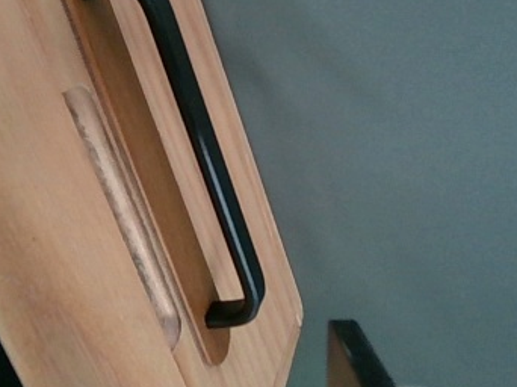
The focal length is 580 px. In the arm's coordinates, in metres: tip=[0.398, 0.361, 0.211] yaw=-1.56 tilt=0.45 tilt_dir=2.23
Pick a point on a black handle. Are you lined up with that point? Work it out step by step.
Black handle: at (235, 312)
Where the gripper would land: (150, 330)
Offset right in the picture ≈ -0.007 m (as if seen from straight overhead; perspective puts the point's pixel right of the landing spot)
Offset up in the picture ≈ -0.076 m (as if seen from straight overhead; perspective puts the point's pixel above the landing spot)
Picture right, in the arm's axes = (cos(yaw), sin(yaw)) = (cos(-1.56), sin(-1.56)) = (0.011, -1.000)
Picture up, in the arm's axes = (-sin(yaw), cos(yaw)) = (1.000, 0.011)
Move = offset right * picture right + offset up * picture up = -0.007 * (0.011, -1.000) + (-0.076) * (1.000, 0.011) = (-0.076, 0.006) m
Goal = tip + move = (0.398, 0.361) + (-0.076, 0.006) = (0.322, 0.367) m
Distance to move = sqrt((-0.076)^2 + 0.006^2) = 0.076 m
Lined up (within 0.02 m)? 0.076 >= 0.02, so no
